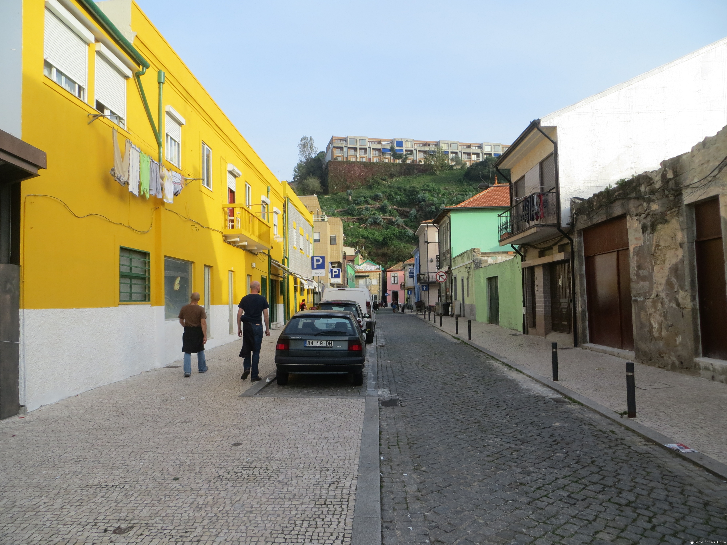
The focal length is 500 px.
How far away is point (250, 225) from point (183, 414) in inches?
433

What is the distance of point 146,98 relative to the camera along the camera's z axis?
10156 mm

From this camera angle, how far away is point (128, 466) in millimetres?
4500

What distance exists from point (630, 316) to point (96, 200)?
11.0 meters

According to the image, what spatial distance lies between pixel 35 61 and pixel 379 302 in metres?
58.0

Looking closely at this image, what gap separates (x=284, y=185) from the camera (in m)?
24.2

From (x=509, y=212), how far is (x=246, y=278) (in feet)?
32.7

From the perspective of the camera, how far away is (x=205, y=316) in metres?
9.31

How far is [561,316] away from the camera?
15719mm

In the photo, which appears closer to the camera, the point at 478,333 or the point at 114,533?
the point at 114,533

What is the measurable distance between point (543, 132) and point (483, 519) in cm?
1295

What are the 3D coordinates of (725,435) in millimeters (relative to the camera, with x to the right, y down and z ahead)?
(3829, 1728, 5316)

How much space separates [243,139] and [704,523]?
16833 mm

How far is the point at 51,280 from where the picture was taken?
6918mm

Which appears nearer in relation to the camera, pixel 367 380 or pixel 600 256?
pixel 367 380

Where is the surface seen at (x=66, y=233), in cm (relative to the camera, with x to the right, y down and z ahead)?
(-429, -56, 725)

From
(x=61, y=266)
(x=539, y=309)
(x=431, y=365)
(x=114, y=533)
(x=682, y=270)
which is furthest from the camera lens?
(x=539, y=309)

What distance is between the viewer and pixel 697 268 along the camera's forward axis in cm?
902

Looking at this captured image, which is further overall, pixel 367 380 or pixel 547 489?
pixel 367 380

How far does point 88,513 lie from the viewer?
140 inches

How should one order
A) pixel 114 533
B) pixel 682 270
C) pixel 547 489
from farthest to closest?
pixel 682 270 > pixel 547 489 > pixel 114 533

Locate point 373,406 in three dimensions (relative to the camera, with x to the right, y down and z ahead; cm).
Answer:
(13, 188, 702)

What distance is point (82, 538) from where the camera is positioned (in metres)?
3.18
